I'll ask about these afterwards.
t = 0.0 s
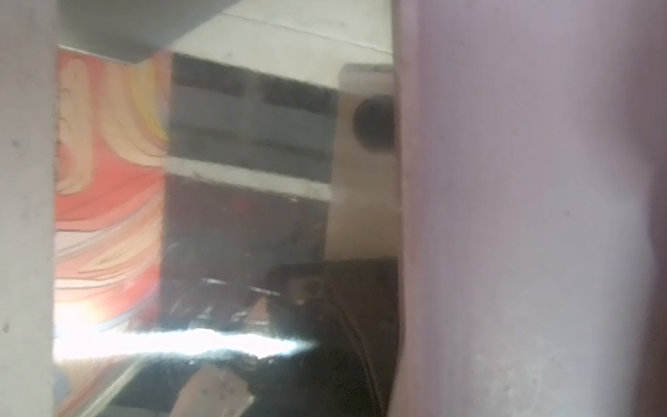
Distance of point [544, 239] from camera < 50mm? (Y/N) N
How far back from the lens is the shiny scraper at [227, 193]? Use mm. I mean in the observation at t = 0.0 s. 90
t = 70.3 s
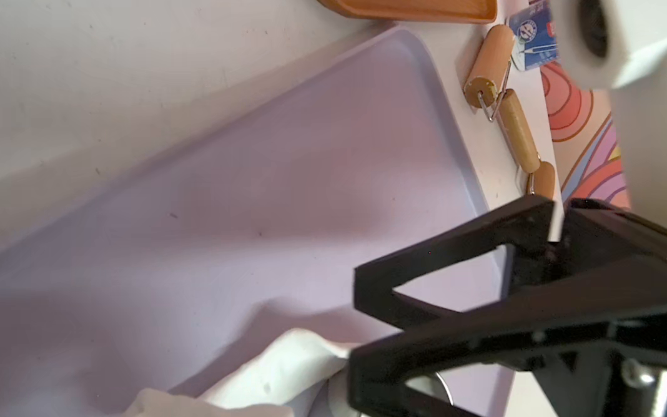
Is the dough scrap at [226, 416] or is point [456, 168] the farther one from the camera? point [456, 168]
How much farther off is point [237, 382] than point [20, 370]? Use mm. 32
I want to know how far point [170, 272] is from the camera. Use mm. 157
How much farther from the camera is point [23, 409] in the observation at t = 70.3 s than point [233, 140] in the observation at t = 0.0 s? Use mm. 37
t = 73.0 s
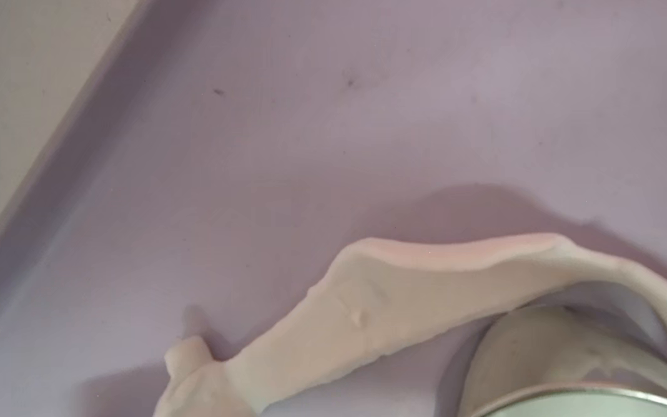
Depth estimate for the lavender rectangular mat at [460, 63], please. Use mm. 98
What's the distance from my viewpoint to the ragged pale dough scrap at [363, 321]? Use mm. 115
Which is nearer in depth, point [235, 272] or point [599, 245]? point [599, 245]
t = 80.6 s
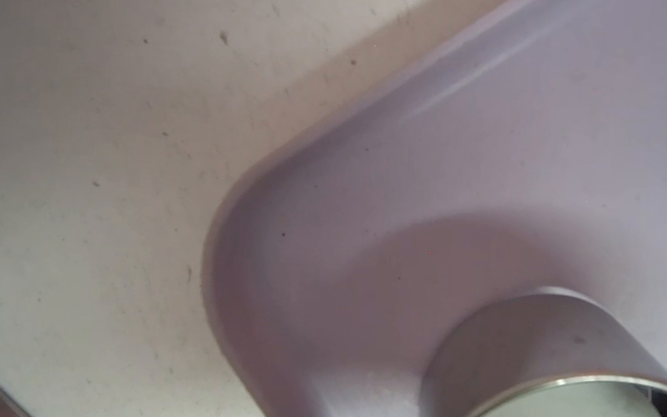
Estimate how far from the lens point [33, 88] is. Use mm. 122
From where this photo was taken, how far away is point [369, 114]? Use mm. 104
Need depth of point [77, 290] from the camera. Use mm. 131
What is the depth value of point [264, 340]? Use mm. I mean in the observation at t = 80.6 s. 122
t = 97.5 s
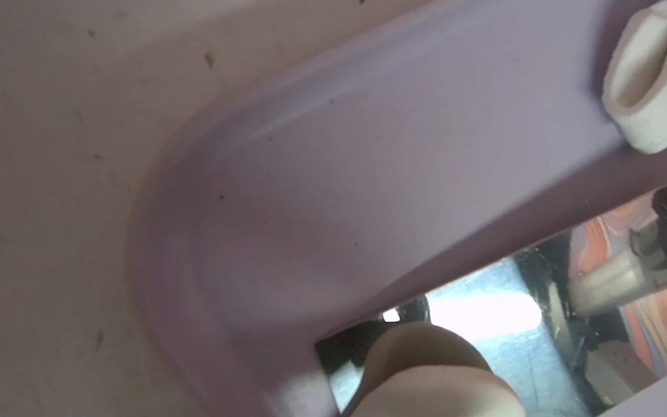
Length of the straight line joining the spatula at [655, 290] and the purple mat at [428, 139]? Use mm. 89
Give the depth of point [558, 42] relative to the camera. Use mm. 109
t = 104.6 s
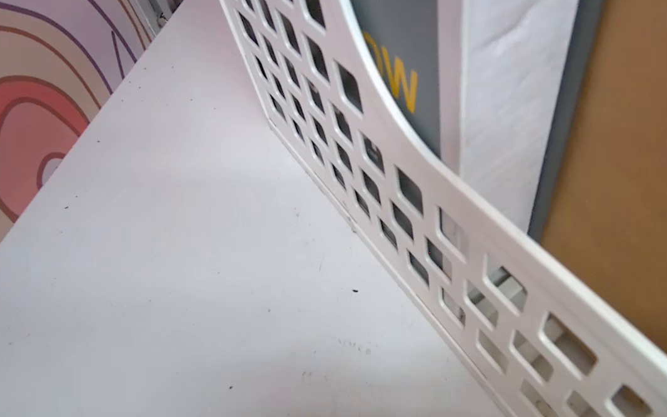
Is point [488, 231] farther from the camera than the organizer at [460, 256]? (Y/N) N
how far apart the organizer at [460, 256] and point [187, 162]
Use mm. 206
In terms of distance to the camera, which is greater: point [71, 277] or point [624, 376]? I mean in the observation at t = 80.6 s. point [71, 277]
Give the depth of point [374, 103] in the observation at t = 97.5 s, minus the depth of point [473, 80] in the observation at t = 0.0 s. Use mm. 21
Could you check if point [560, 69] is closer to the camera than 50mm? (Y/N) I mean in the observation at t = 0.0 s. N
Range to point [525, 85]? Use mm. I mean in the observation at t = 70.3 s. 520
